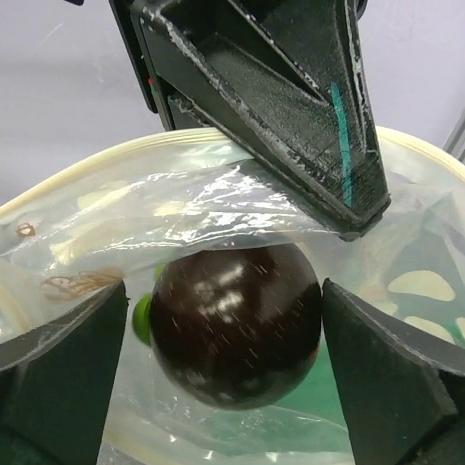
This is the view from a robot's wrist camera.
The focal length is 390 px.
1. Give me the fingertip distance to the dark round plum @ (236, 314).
3.1cm.
